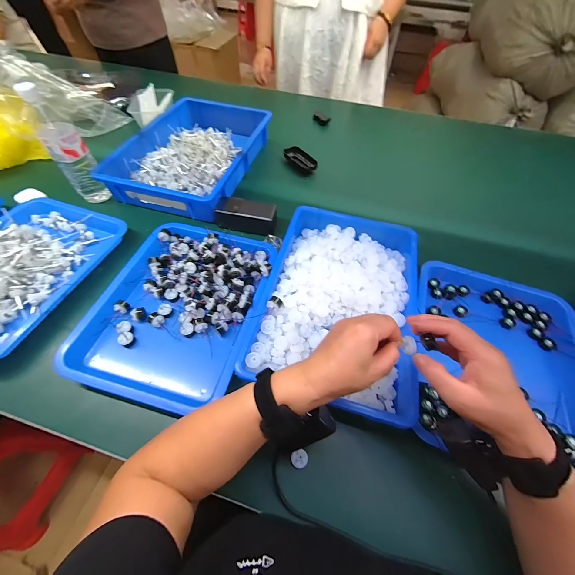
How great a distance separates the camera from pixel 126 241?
0.573 metres

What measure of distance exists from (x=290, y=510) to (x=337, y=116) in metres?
1.260

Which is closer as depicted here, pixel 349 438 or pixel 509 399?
pixel 509 399

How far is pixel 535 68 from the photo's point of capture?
4.446 feet

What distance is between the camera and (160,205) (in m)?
0.596

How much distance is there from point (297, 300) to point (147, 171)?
1.749 ft

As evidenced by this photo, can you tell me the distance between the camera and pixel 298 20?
91.0 centimetres

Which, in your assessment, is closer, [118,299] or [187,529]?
[187,529]

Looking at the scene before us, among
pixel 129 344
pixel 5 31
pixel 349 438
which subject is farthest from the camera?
pixel 5 31

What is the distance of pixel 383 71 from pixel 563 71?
1.053 m

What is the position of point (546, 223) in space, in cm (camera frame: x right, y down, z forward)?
(73.7, -18.1, 73.2)

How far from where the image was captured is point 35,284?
0.468 m

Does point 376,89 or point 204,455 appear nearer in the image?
point 204,455

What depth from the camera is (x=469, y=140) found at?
85.4 centimetres

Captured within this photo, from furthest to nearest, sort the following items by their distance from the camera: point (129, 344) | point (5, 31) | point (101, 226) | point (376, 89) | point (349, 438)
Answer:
point (5, 31) → point (376, 89) → point (101, 226) → point (129, 344) → point (349, 438)

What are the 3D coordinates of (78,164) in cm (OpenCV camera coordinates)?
(-45.4, -26.8, 56.0)

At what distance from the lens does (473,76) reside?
1615mm

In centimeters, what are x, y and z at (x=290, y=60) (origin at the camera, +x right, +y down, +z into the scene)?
(1.3, -91.3, 103.8)

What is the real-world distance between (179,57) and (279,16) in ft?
4.863

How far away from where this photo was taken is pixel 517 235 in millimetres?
761

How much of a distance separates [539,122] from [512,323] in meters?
1.854

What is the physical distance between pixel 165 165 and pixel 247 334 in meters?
0.526

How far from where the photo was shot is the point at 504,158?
32.40 inches
